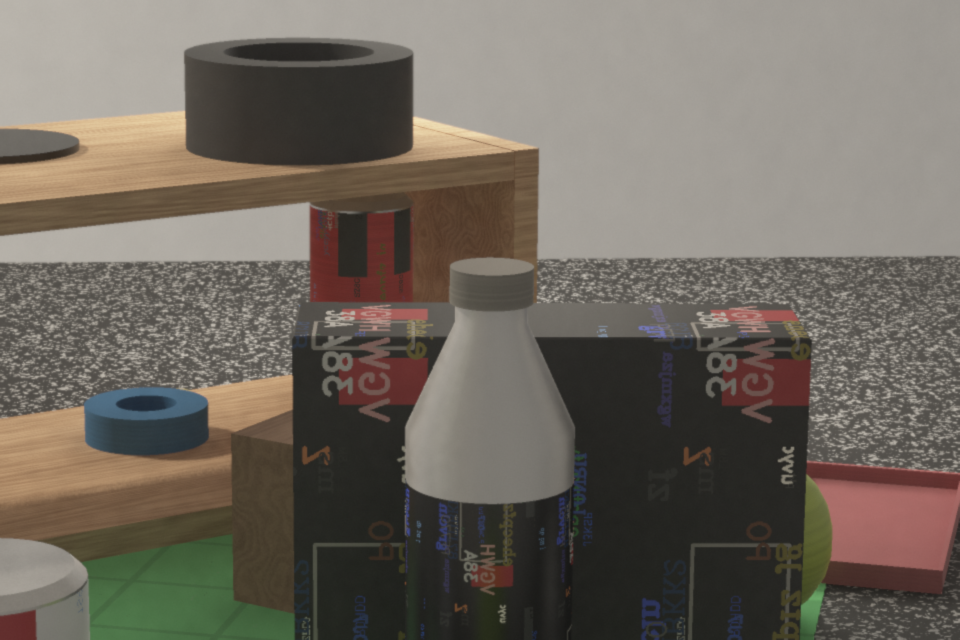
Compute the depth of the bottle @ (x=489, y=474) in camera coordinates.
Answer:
88.4 cm
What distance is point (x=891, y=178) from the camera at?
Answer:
477.4 cm
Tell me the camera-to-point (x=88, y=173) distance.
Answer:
119.8 cm
